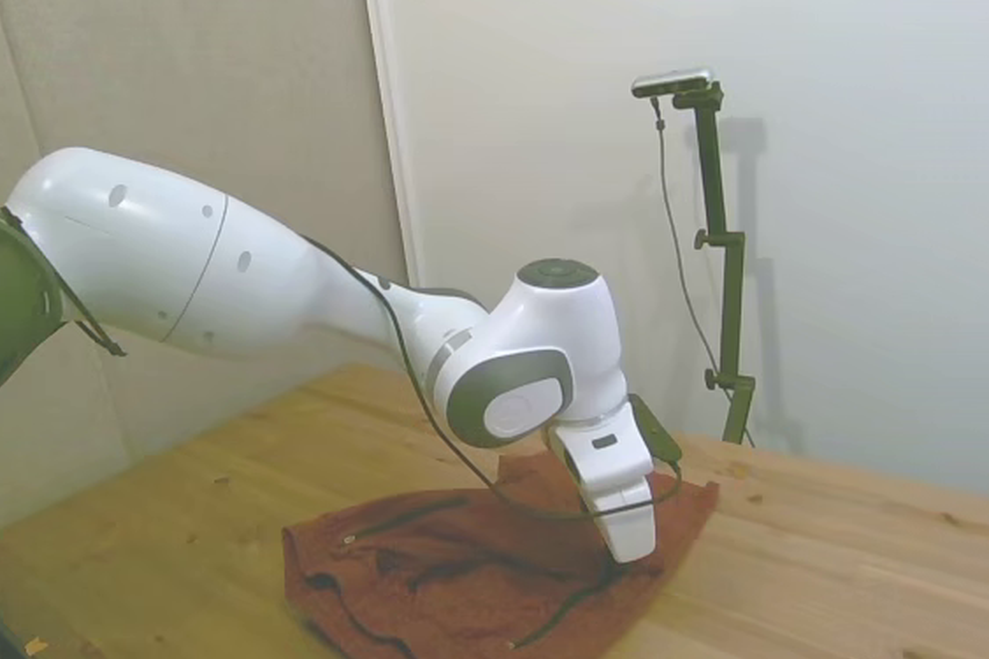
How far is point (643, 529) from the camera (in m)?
0.59
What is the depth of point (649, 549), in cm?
59.6
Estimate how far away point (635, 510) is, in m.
0.58
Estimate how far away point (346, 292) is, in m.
0.58
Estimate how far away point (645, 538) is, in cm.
59.2
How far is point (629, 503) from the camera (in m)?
0.58
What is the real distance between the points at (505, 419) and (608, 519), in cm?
13.2
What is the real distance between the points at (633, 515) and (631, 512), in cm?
0.4
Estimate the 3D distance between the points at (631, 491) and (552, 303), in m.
0.18
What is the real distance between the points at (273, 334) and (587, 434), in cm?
29.5
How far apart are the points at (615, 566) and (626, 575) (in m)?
0.02
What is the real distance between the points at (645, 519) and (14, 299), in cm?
49.0
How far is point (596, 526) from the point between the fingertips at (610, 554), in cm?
3.2
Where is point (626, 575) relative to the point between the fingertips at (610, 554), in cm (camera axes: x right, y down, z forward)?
0.8, 0.8, -3.4
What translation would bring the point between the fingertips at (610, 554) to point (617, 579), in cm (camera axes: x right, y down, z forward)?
-0.1, 1.2, -3.4
